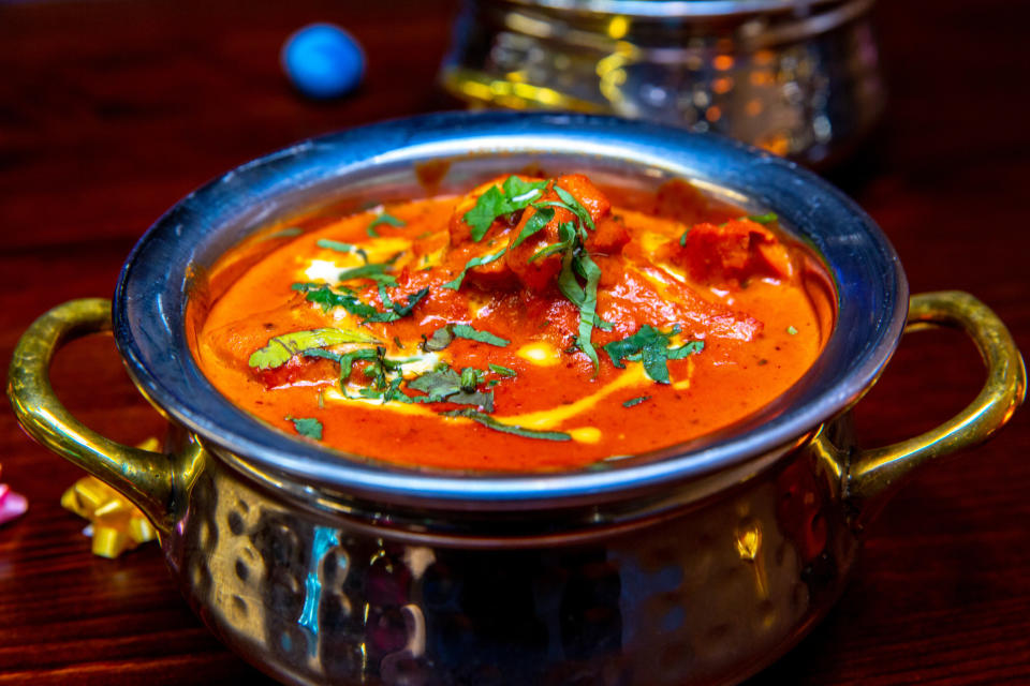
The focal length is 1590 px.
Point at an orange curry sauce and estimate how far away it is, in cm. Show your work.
Pixel: (512, 325)
Opposite edges: (194, 338), (829, 312)
Size in pixels = √((829 - 194)² + (338 - 312)²) = 636 px
Real size ≈ 11.6 cm
Distance from the camera = focal length · real size / size in pixels = 1590 · 11.6 / 636 = 29.0 cm
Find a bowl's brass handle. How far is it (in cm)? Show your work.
Pixel: (68, 429)
Opposite edges: (29, 328), (160, 530)
Size in pixels = √((160 - 29)² + (530 - 328)²) = 241 px
Real size ≈ 4.1 cm
Distance from the camera = focal length · real size / size in pixels = 1590 · 4.1 / 241 = 27.0 cm
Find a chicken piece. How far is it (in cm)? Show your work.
Pixel: (552, 236)
Opposite edges: (513, 272), (606, 197)
Size in pixels = √((606 - 513)² + (272 - 197)²) = 119 px
Real size ≈ 2.2 cm
Distance from the camera = focal length · real size / size in pixels = 1590 · 2.2 / 119 = 29.4 cm
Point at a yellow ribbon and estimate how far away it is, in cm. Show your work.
Pixel: (109, 513)
Opposite edges: (91, 476), (127, 549)
Size in pixels = √((127 - 91)² + (549 - 476)²) = 81 px
Real size ≈ 1.6 cm
Distance from the camera = focal length · real size / size in pixels = 1590 · 1.6 / 81 = 31.4 cm
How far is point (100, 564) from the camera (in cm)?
30.5
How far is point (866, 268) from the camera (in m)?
0.29
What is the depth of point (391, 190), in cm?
34.3
